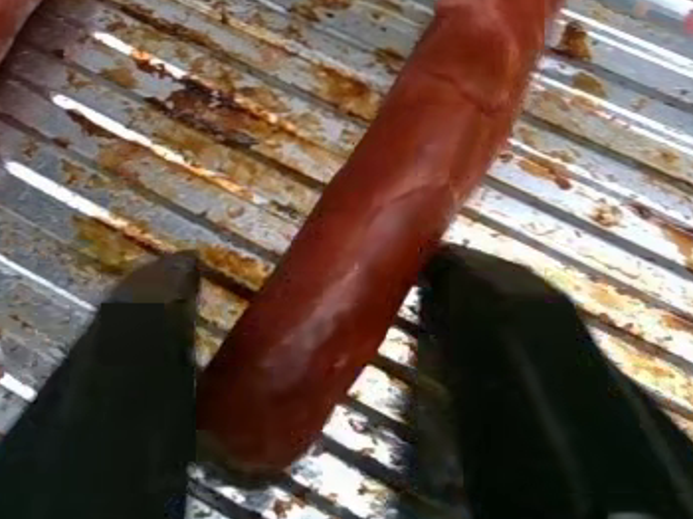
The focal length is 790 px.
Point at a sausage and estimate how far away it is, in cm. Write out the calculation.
Pixel: (402, 189)
Edge pixels: (350, 160), (451, 223)
Apparent size = sqrt((451 - 350)^2 + (223 - 160)^2) = 119 px
Real size: about 1.6 cm
Depth = focal length * real size / apparent size = 790 * 1.6 / 119 = 10.6 cm
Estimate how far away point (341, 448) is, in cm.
9.6
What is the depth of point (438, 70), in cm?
10.8
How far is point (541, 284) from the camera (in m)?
0.087
